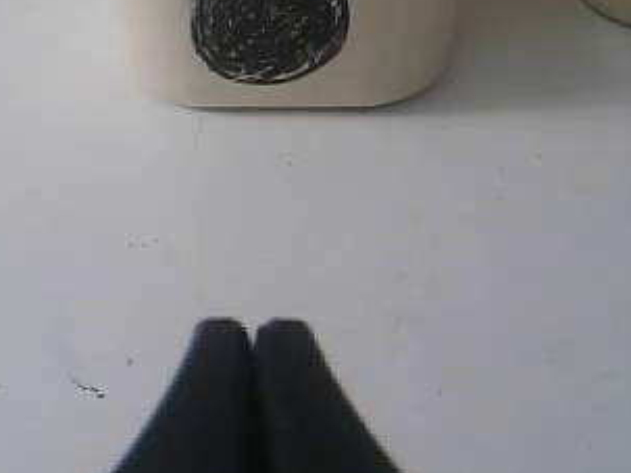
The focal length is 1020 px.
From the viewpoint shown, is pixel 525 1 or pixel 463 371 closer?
pixel 463 371

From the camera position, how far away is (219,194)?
420 millimetres

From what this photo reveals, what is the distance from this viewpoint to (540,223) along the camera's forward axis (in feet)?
1.338

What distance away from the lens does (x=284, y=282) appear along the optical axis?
1.248ft

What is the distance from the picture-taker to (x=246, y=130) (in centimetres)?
45.4

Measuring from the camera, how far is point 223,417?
94 mm

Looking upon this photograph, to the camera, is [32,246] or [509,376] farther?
[32,246]

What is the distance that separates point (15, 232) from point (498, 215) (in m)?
0.191

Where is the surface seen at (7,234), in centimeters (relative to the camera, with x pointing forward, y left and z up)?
(39.9, 12.1, 0.1)

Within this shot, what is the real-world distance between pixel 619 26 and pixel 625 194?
5.43 inches

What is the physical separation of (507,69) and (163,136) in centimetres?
16.9

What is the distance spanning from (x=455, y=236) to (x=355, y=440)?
314mm

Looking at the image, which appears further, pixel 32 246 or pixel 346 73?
pixel 346 73

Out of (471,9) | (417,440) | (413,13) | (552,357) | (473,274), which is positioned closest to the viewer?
(417,440)

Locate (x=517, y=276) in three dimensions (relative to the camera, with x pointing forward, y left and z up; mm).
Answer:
(385, -73, -14)

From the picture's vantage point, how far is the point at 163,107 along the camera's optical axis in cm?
46.8

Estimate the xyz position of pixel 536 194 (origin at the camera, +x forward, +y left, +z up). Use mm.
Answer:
(421, -88, 17)

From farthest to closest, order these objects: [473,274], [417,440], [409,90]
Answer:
[409,90] → [473,274] → [417,440]

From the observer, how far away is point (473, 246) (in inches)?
15.62

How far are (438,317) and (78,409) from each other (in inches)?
4.99

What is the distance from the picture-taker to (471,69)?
49.4cm

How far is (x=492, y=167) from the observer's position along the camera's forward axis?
0.436 m

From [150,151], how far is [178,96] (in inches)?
1.23
